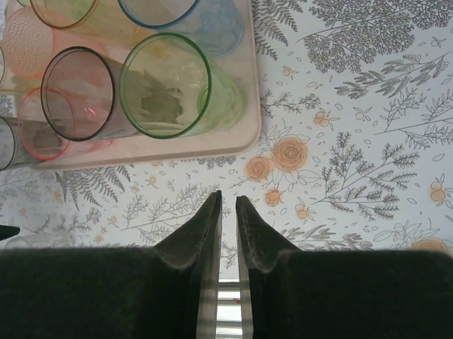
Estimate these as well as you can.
Input: If someone looks at this photo as it is, which side, left or right, should they search for the floral cloth at (363, 161)?
Options: right | left
Output: right
Input: Starting from the centre of the picture, which direction leads toward the floral cloth at (363, 161), left or right?
Options: left | right
Output: right
Input: Which direction, right or left, would you tug the tray at (141, 148) to get it farther from the middle of the image?
Options: left | right
Output: left
